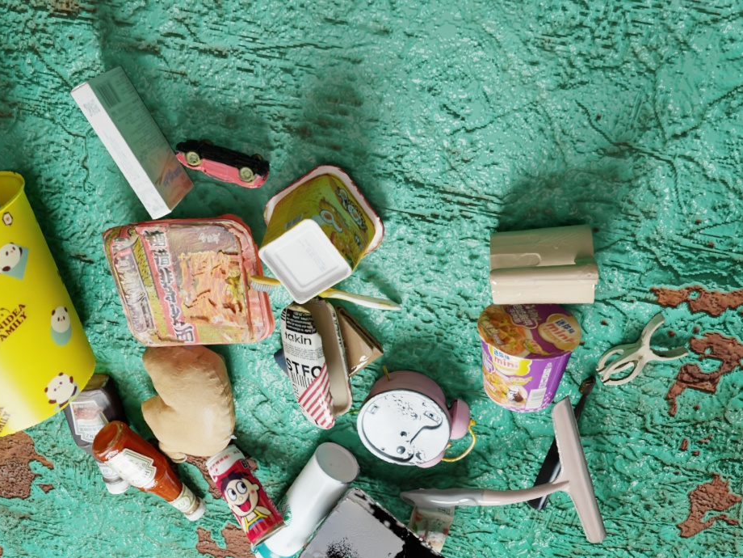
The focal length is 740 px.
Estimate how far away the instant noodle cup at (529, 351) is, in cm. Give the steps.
Opposite edges: (529, 304), (529, 412)
Real span ≈ 12.3 cm
Apparent span = 412 − 304 = 108 px
Distance from the camera = focal length × real span / apparent span = 740 × 12.3 / 108 = 84.3 cm
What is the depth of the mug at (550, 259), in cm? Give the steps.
Opposite edges: (490, 264), (596, 264)
Real span ≈ 11.1 cm
Apparent span = 596 − 490 = 106 px
Distance from the camera = focal length × real span / apparent span = 740 × 11.1 / 106 = 77.5 cm
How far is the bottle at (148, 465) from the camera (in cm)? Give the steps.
Opposite edges: (99, 431), (203, 514)
Real span ≈ 19.0 cm
Apparent span = √((203 − 99)² + (514 − 431)²) = 133 px
Distance from the camera = focal length × real span / apparent span = 740 × 19.0 / 133 = 105.7 cm
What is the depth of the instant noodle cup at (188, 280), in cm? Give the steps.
Opposite edges: (110, 269), (262, 269)
Real span ≈ 18.2 cm
Apparent span = 262 − 110 = 152 px
Distance from the camera = focal length × real span / apparent span = 740 × 18.2 / 152 = 88.6 cm
